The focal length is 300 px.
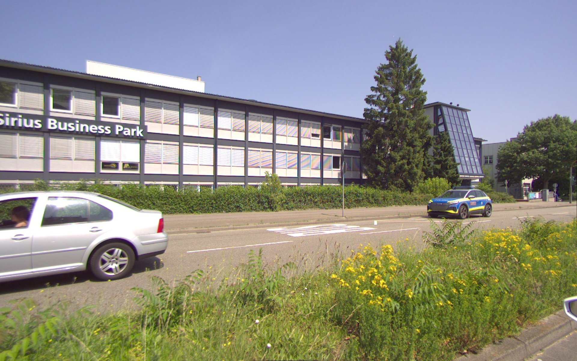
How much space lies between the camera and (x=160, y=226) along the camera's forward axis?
5.20 meters

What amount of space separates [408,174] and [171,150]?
77.9 ft

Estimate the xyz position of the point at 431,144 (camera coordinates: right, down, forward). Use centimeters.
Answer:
(1954, -504, 4123)

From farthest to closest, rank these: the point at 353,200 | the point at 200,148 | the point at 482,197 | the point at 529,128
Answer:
the point at 529,128
the point at 200,148
the point at 353,200
the point at 482,197

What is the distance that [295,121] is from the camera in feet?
112

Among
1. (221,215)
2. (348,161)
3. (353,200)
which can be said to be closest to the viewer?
(221,215)

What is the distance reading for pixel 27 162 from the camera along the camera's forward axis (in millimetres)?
21986

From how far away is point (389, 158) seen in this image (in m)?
32.0

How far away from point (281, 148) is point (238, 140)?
5.17 metres

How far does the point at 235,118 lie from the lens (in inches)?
1193

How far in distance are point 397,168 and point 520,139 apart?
48.5 meters

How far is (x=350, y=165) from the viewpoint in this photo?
126 feet

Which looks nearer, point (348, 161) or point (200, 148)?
point (200, 148)

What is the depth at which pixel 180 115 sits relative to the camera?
27.4 meters

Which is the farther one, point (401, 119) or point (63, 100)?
point (401, 119)

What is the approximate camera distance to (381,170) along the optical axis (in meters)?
32.0

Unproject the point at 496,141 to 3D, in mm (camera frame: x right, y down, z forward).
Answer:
(44565, -8511, 64032)

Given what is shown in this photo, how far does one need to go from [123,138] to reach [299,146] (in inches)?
700

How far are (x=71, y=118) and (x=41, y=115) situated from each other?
1868 millimetres

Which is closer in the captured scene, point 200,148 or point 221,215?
point 221,215

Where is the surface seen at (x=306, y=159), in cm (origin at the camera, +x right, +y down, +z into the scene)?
(194, -258, 3501)

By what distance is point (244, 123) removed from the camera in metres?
30.6

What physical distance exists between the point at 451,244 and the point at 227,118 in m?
27.2
